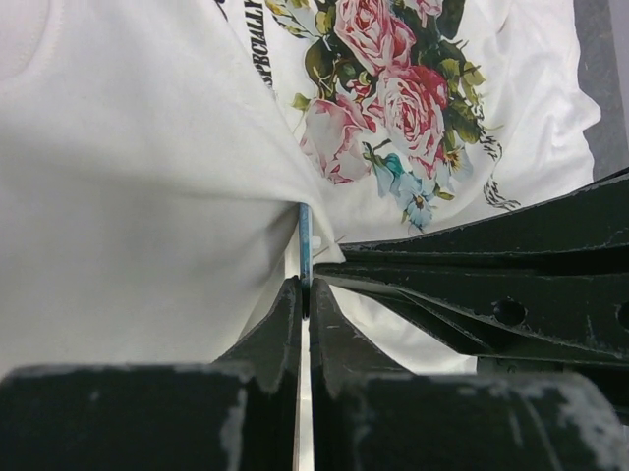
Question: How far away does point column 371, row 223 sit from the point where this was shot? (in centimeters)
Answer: 24.6 centimeters

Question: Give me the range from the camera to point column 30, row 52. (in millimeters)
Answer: 135 millimeters

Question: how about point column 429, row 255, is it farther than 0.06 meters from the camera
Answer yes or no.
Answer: yes

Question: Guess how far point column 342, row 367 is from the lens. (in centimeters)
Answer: 7.7 centimeters

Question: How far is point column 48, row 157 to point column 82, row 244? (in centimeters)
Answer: 3.1 centimeters

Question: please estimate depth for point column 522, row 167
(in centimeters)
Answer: 38.3 centimeters

